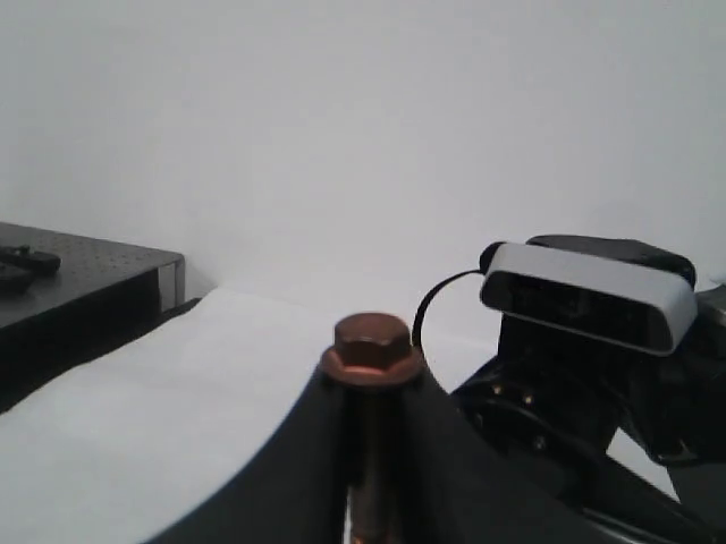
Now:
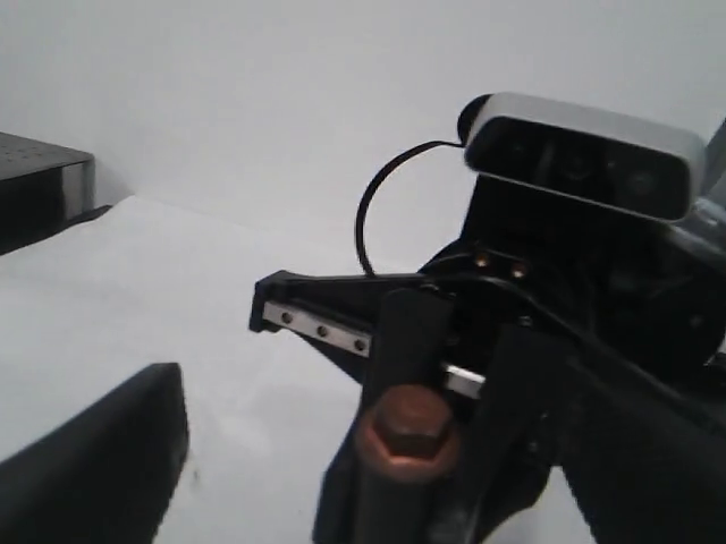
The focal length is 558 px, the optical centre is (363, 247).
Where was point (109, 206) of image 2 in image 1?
[198, 299]
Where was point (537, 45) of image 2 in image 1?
[580, 127]
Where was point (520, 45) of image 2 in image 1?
[563, 129]
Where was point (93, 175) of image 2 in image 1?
[184, 272]
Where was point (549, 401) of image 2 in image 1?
moved
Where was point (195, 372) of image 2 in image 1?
hidden
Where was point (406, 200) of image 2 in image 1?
[466, 278]
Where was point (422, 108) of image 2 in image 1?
[474, 192]
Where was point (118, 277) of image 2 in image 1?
[206, 367]
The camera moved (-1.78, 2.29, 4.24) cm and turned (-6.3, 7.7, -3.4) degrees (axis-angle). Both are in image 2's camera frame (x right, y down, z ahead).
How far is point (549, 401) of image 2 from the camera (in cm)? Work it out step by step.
Match in image 1: it moved, so can't triangulate
Depth ≈ 13.3 cm
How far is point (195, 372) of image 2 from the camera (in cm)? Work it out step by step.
Match in image 1: hidden, so can't triangulate
Depth ≈ 42.8 cm
